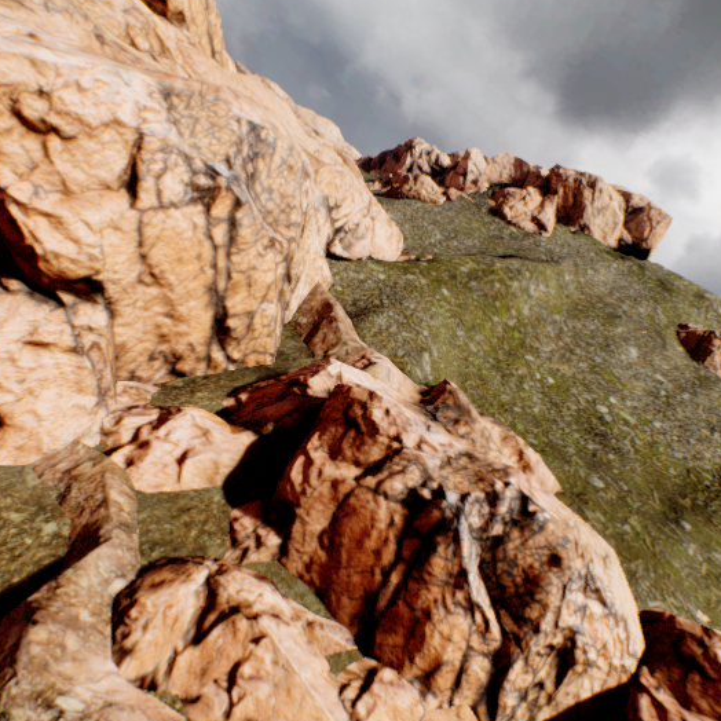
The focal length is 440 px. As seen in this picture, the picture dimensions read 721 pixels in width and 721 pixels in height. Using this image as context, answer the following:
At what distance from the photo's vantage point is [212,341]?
27.4 meters

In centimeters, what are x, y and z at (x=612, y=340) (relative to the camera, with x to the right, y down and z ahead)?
(3344, -260, 5639)

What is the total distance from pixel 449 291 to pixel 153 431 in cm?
3481

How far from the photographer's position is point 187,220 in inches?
894

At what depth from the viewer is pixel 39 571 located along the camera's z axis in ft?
49.7

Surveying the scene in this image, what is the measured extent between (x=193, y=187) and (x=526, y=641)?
963 inches

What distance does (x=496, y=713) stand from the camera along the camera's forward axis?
1490cm

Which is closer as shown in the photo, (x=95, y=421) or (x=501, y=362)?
(x=95, y=421)

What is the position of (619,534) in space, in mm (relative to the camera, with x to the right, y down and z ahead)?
(17057, 11441, 27469)

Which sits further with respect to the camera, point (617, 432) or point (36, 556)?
point (617, 432)

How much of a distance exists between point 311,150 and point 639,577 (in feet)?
139

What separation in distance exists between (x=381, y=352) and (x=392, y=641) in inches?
899

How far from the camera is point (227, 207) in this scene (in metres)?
23.8

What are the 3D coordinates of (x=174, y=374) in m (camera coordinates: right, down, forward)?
(-11.05, 0.91, 27.01)

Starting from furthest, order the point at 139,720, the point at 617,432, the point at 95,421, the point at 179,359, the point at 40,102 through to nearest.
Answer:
the point at 617,432 > the point at 179,359 > the point at 95,421 > the point at 40,102 > the point at 139,720

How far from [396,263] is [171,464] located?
3605 cm

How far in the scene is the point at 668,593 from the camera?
79.5 feet

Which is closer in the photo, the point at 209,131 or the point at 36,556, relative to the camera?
the point at 36,556

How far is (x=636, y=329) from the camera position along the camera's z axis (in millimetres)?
61402

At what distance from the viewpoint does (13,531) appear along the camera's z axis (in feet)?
52.9

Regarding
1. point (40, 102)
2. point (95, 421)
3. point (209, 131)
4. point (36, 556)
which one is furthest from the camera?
point (209, 131)

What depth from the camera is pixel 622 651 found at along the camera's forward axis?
16.6 m

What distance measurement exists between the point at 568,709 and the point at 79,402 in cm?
2378
